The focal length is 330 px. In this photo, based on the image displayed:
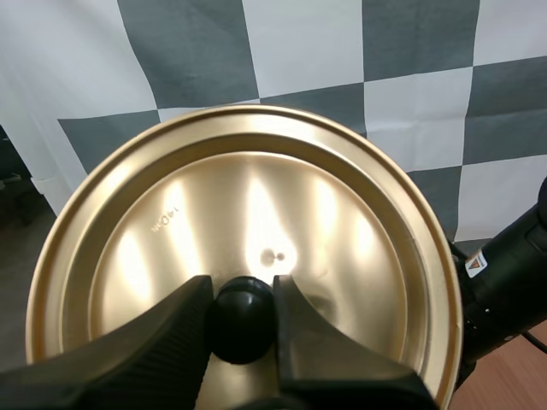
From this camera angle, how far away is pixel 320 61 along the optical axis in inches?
18.72

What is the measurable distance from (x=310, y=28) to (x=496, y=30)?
0.255m

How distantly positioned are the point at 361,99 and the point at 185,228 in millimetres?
425

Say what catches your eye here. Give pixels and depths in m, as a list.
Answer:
- gold lid [249, 257]: 0.150 m

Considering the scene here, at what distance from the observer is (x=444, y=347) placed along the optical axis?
13.6 cm

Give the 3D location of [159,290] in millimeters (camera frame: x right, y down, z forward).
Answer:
(-53, 38, 146)

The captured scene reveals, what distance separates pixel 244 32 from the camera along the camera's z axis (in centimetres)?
45.3

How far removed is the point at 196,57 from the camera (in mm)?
461

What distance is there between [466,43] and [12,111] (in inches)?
25.64

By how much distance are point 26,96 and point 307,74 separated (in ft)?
1.326

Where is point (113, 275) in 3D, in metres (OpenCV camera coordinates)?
(-0.075, 0.032, 0.148)

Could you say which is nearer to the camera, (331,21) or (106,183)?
(106,183)

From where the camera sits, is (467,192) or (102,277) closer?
(102,277)

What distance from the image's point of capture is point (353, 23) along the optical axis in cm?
45.3

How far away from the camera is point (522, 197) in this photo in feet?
1.858

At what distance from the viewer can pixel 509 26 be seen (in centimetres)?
44.9

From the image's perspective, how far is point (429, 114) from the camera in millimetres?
513

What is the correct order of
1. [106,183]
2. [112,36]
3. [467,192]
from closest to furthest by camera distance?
[106,183]
[112,36]
[467,192]
